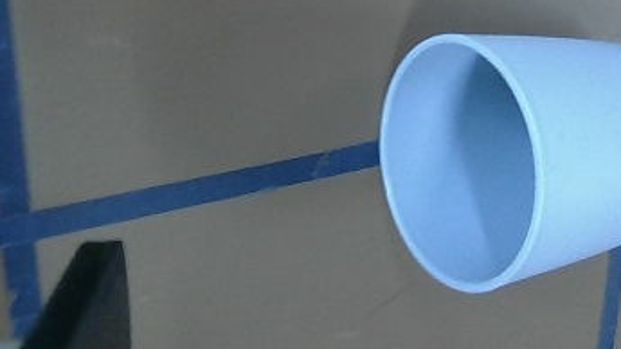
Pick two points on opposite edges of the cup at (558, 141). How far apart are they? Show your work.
Real size ≈ 7.0 cm
Opposite edges: (558, 38), (558, 267)
Size in pixels = 267 − 38 = 229 px
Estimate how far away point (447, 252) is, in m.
0.271
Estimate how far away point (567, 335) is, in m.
0.364
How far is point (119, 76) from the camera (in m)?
0.250
